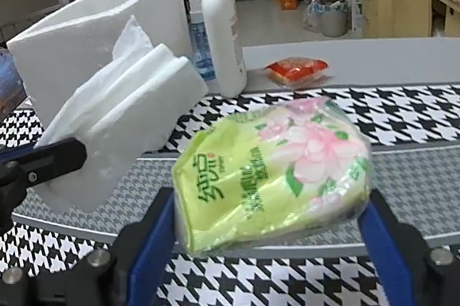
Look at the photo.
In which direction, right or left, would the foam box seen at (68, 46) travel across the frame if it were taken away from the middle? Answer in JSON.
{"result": "left"}
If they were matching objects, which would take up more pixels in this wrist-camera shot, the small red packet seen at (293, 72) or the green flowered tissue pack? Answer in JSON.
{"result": "the green flowered tissue pack"}
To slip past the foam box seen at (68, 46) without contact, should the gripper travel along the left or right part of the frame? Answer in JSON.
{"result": "right"}
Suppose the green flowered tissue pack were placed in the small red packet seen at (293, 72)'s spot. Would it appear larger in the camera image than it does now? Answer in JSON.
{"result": "no"}
